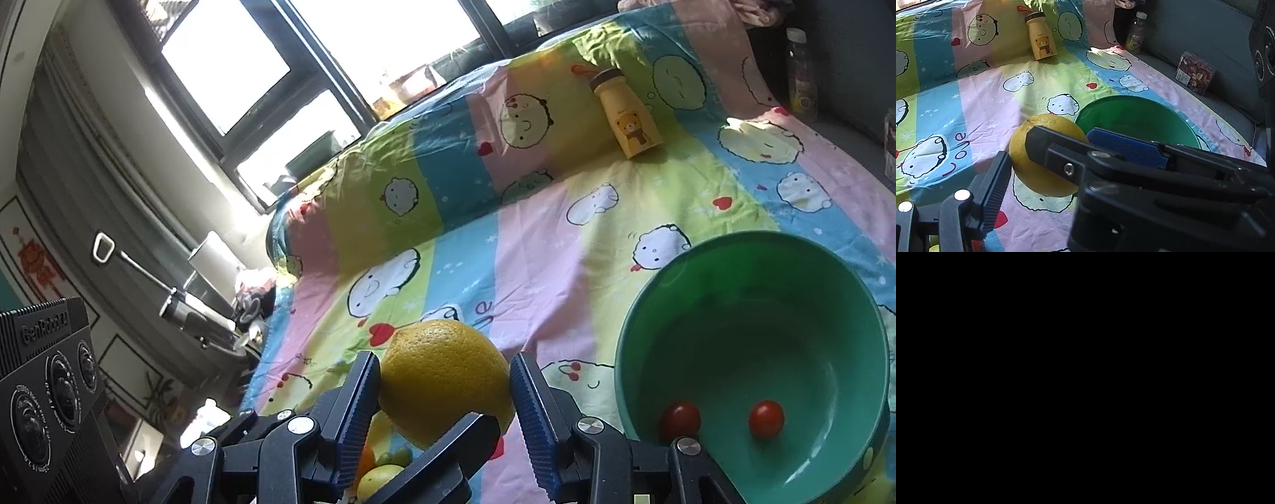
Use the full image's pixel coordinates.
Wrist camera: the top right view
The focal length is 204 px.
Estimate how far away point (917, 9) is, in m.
0.479
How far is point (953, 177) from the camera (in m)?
0.258
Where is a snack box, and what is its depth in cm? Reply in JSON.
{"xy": [1195, 72], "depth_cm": 51.7}
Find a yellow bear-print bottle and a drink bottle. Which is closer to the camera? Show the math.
Yellow bear-print bottle: at (1042, 39), depth ≈ 54.2 cm
Drink bottle: at (1136, 33), depth ≈ 67.5 cm
Compare the depths: 54.2 < 67.5
Answer: yellow bear-print bottle
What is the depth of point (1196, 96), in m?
0.528
